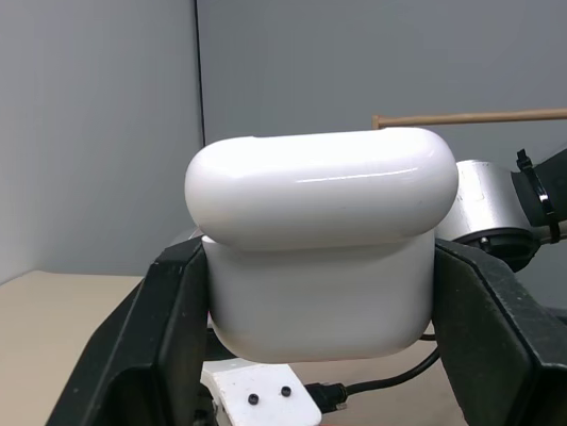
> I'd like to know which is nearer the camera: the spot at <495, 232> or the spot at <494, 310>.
The spot at <494, 310>.
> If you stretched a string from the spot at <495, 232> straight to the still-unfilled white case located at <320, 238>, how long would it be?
208 mm.
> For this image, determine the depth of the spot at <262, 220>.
76 mm.
